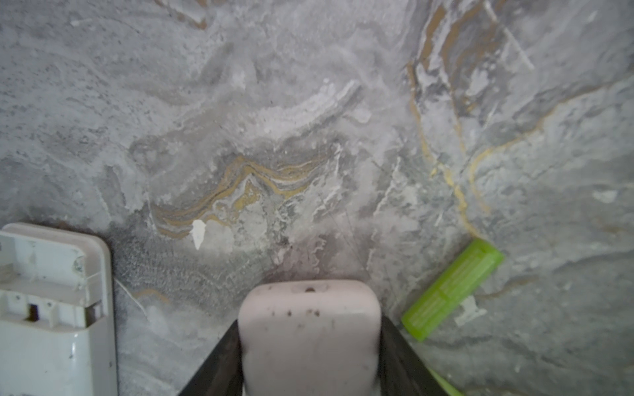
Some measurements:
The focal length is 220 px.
If I push the white casing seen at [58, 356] from its left side, will it move toward the centre or away from the centre of the photo?

toward the centre

Suppose the image is a map with north at the top. Is the white casing north of the green battery seen at [480, 257]?

no

Is the green battery seen at [480, 257]'s center x pixel coordinate less than the white casing's?

no

